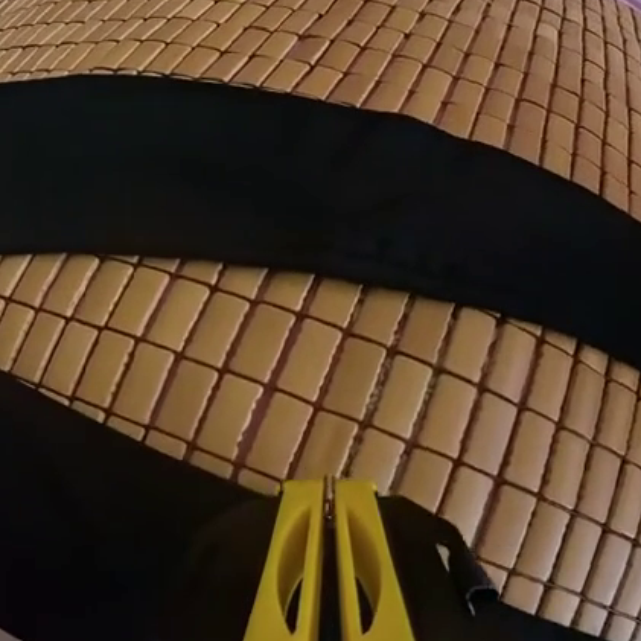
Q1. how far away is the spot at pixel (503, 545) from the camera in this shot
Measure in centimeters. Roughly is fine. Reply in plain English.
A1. From the lens, the spot at pixel (503, 545) is about 20 cm away.

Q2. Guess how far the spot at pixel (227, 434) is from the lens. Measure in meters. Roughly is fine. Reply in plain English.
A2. From the viewpoint of this photo, the spot at pixel (227, 434) is 0.22 m away.

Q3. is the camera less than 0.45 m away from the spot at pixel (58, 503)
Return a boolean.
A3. True

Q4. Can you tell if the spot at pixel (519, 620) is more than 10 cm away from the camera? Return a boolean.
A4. True

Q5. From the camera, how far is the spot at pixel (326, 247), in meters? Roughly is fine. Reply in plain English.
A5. From the viewpoint of this photo, the spot at pixel (326, 247) is 0.26 m away.

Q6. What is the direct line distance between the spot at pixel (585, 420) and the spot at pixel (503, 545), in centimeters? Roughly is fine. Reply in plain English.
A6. The distance of the spot at pixel (585, 420) from the spot at pixel (503, 545) is about 9 cm.

